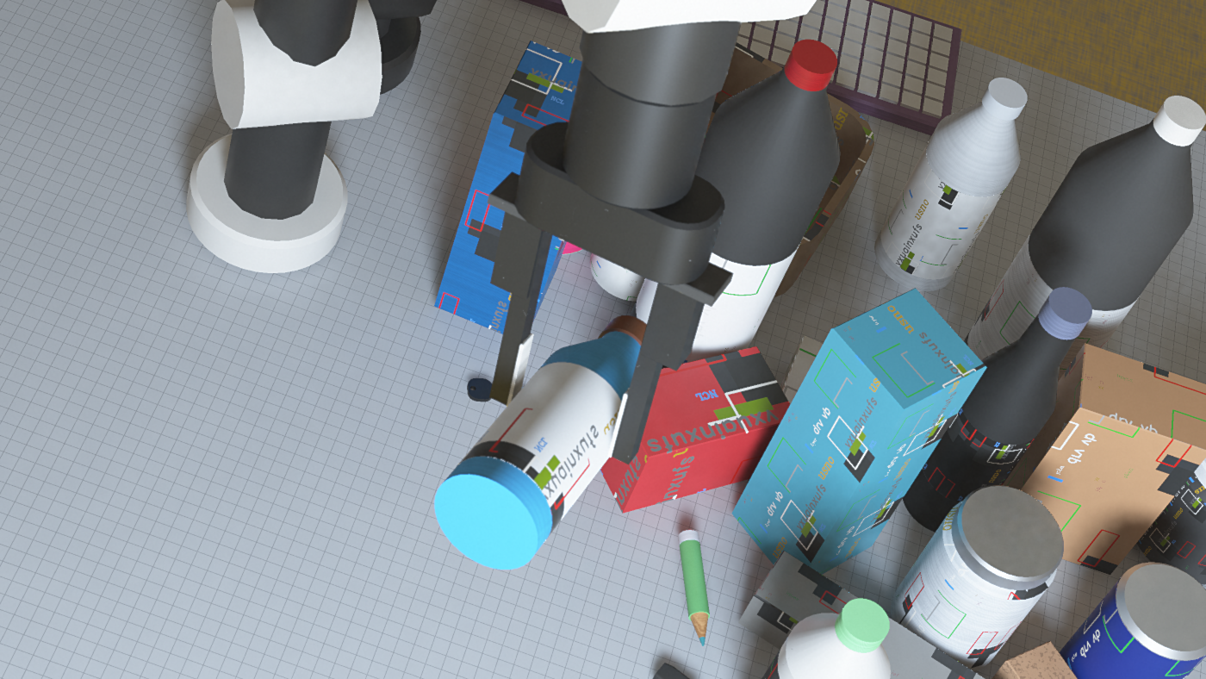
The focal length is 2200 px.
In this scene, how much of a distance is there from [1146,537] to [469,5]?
67.8 centimetres

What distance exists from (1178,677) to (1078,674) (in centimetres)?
7.0

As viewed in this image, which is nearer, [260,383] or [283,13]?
[283,13]

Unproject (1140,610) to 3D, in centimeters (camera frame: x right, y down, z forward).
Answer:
(35.1, 17.7, 144.0)

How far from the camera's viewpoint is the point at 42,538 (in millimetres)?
1396

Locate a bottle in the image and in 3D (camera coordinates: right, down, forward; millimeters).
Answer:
(1000, 412), at (266, 49, 1472)

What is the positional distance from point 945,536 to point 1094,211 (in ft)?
0.793

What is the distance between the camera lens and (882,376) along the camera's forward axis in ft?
4.478

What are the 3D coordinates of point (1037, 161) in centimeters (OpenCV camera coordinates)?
(36.4, -14.9, 184.6)

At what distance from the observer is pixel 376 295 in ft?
5.192

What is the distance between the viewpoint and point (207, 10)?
1712mm

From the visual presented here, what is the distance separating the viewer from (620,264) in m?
1.005

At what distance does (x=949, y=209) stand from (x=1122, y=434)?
0.820 ft

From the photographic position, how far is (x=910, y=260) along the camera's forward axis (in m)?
1.699

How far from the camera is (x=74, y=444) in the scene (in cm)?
144.4

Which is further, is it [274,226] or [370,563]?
[274,226]

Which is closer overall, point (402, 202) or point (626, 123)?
point (626, 123)

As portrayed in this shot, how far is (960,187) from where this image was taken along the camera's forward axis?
1630 millimetres
